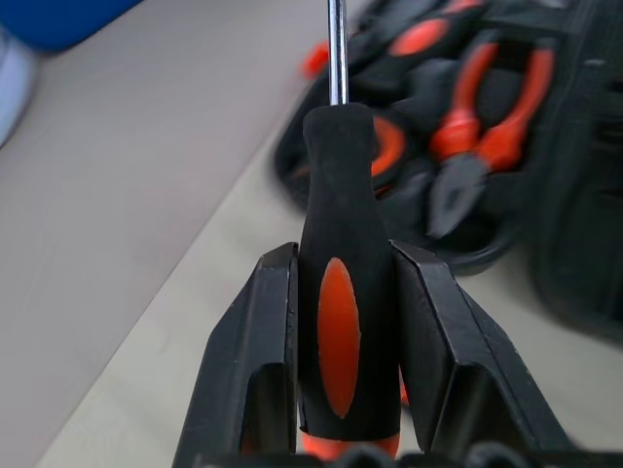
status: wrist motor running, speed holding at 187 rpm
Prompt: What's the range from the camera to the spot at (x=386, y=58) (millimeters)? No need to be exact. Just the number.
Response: 249

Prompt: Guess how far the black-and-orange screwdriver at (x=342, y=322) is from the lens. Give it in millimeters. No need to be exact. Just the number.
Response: 76

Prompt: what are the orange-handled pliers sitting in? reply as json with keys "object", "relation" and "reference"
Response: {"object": "pliers", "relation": "in", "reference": "black tool case"}

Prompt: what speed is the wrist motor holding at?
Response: 187 rpm

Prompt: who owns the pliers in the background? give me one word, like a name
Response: unknown

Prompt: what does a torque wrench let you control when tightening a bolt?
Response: how much torque you apply

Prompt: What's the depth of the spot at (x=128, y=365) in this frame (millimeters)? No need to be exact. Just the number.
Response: 217

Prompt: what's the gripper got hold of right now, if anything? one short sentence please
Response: it's holding a screwdriver by its black and orange handle.

